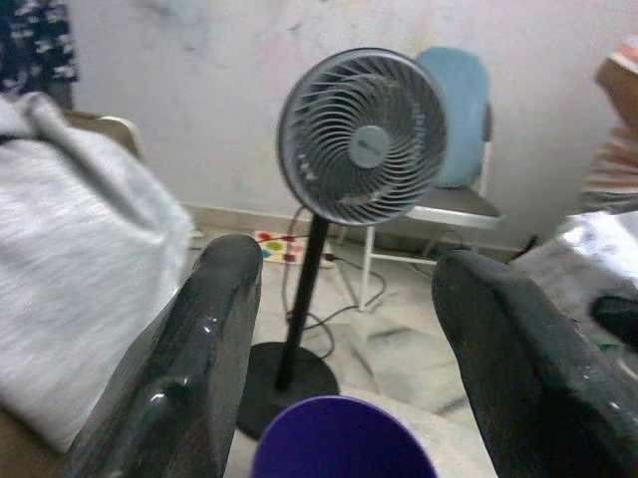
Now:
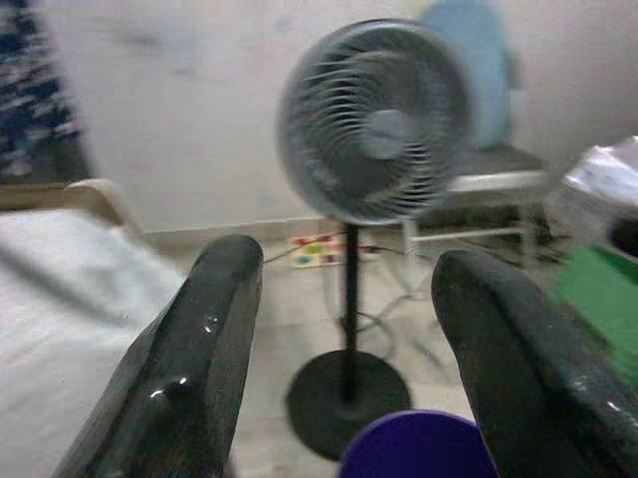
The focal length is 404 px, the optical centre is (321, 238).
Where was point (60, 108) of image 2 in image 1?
[65, 50]
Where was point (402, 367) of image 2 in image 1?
[336, 368]
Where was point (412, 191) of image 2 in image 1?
[384, 202]
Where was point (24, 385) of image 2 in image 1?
[83, 243]
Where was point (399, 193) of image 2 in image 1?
[373, 202]
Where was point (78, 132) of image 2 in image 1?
[76, 78]
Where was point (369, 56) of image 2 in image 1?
[372, 77]
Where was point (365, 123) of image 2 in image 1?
[354, 134]
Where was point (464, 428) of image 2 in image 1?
[382, 419]
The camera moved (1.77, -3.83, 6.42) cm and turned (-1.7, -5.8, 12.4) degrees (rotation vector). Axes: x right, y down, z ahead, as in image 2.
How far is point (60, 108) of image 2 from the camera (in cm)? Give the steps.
Match in image 1: (65, 50)
Lens distortion: small
Corrected for the turn = (65, 50) rotated by (1.7, 5.8, -12.4) degrees = (83, 100)
Parallax in x = 83 - 60 = 23 px
Pixels from centre = 83 - 321 = -238 px
Depth = (focal length · move right - pixels from centre · move ahead) / parallax = (404 · 1.77 - (-238) · 6.42) / 23 = (715.08 - (-1527.96)) / 23 = 2243.04 / 23 = 97.5 cm
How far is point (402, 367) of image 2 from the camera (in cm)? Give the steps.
Match in image 1: (336, 368)
Lens distortion: small
Corrected for the turn = (336, 368) rotated by (1.7, 5.8, -12.4) degrees = (403, 346)
Parallax in y = 346 - 367 = -21 px
Pixels from centre = 346 - 238 = 108 px
Depth = (focal length · move down - pixels from centre · move ahead) / parallax = (404 · (-3.83) - 108 · 6.42) / (-21) = (-1547.32 - 693.36) / (-21) = -2240.68 / (-21) = 106.7 cm
